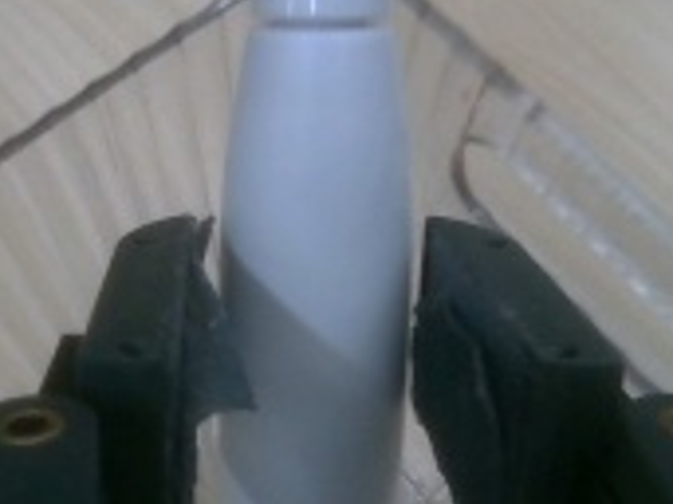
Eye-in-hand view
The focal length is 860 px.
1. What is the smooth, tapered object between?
The two gripper fingers
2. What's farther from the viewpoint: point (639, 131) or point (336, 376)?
Point (639, 131)
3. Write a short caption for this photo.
Pale, smooth object between two gripper fingers
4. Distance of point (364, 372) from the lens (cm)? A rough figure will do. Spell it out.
Nine centimetres
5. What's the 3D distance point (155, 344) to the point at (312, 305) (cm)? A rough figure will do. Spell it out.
Two centimetres
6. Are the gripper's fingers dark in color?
Yes, the gripper's fingers are dark.
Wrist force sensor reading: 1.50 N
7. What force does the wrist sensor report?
1.50 N
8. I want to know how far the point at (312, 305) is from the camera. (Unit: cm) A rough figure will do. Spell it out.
Eight centimetres
